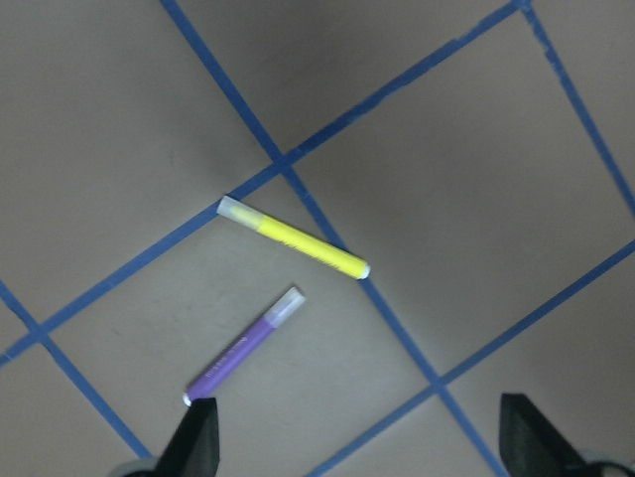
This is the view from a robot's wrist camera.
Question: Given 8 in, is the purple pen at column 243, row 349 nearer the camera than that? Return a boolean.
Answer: False

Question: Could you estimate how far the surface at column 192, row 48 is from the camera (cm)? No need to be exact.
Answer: 35 cm

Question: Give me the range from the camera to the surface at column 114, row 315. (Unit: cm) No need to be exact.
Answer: 37 cm

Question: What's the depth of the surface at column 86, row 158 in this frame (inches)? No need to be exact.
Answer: 14 in

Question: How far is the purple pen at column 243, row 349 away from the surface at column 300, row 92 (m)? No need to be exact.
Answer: 0.21 m

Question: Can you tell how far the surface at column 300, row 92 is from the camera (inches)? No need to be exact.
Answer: 14 in

